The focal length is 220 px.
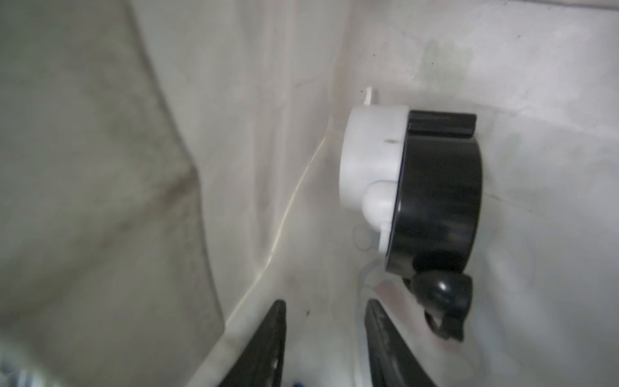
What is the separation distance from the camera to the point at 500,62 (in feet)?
0.454

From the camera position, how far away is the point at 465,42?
14.5 centimetres

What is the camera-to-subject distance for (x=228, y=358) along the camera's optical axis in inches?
6.66

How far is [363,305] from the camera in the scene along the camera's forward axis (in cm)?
18.9

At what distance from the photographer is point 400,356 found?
0.067m

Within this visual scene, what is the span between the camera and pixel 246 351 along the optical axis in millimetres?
71

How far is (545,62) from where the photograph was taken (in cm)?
12.7

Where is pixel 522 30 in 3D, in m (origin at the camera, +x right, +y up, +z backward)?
(0.121, 0.087, -0.128)

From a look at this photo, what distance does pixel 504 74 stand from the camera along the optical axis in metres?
0.139

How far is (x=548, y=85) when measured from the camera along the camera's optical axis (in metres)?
0.129
